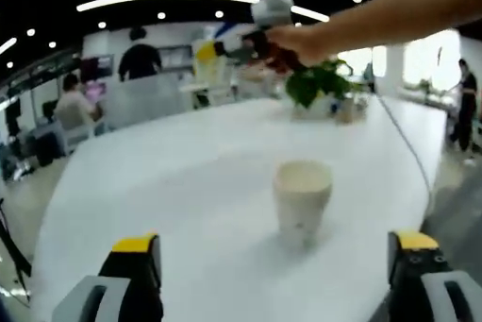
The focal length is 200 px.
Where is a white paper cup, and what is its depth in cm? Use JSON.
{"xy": [303, 181], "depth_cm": 23.0}
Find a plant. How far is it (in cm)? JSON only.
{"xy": [320, 78], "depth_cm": 76.2}
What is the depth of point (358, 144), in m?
0.59
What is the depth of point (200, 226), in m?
0.30
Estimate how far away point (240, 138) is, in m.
0.67
